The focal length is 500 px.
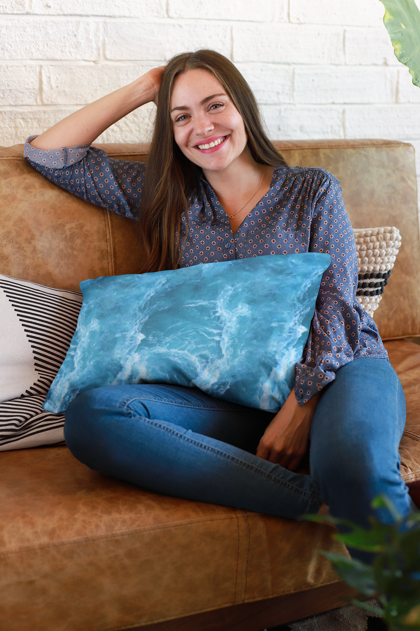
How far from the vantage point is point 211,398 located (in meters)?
0.97

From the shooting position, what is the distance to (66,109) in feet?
4.74

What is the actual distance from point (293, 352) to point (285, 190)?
0.43 metres

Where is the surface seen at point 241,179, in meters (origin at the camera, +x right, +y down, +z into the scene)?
(0.08, -0.33, 1.22)

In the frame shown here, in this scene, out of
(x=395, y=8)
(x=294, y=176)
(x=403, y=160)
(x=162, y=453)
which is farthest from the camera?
(x=403, y=160)

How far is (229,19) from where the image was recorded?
151cm

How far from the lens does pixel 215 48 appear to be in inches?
59.6

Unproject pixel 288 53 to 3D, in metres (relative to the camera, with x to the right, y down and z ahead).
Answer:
(0.25, -0.83, 1.58)

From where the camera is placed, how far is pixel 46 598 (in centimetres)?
71

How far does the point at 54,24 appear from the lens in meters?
1.38

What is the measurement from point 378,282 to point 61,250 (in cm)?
80

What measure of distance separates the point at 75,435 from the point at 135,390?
126mm

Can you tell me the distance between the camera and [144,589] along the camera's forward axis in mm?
747

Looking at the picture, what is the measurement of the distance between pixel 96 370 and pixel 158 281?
22 cm

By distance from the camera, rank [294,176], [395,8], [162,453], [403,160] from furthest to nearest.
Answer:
1. [403,160]
2. [294,176]
3. [395,8]
4. [162,453]

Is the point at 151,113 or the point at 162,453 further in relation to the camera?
the point at 151,113

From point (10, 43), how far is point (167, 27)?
1.45ft

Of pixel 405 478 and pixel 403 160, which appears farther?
pixel 403 160

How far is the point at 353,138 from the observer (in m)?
1.67

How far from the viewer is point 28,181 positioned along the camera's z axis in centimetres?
121

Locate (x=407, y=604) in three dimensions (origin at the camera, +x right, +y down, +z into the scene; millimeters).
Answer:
(150, 220, 381)

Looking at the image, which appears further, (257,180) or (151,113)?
(151,113)

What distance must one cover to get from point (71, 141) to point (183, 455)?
84 cm
